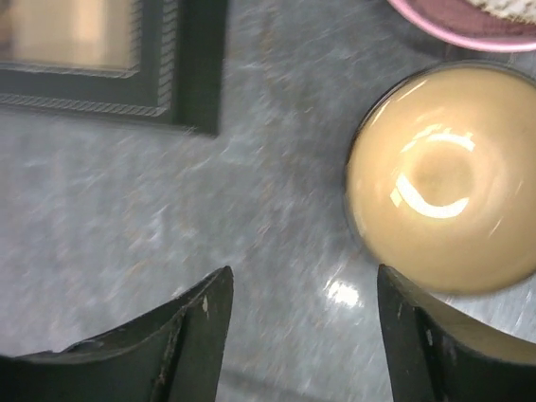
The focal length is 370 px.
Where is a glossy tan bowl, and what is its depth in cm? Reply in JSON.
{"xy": [466, 180], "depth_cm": 25.4}
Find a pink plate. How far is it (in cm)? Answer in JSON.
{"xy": [453, 21], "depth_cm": 23.5}
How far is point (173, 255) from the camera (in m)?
0.303
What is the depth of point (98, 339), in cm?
7.9
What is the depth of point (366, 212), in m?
0.225
